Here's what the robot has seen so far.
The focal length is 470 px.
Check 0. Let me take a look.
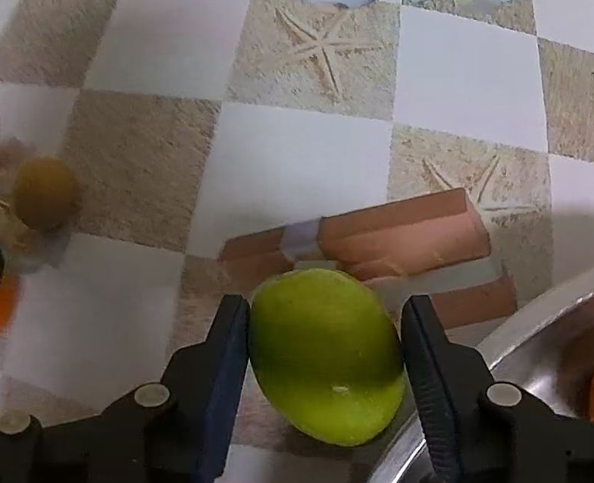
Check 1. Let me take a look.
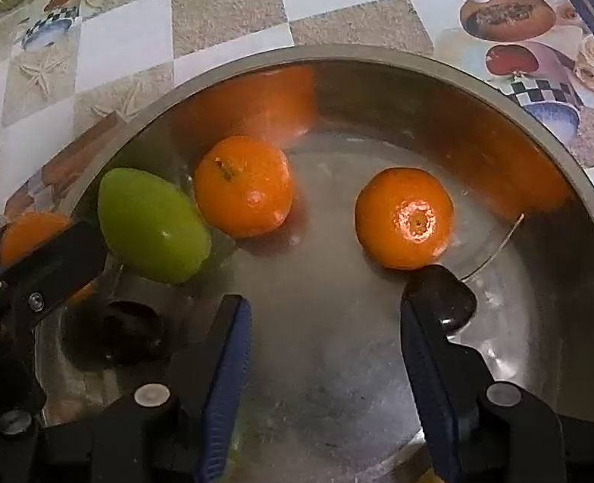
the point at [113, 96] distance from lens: 24.1 cm
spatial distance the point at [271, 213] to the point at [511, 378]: 11.3 cm
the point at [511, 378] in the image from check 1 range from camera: 16.0 cm
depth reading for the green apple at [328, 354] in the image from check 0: 10.9 cm
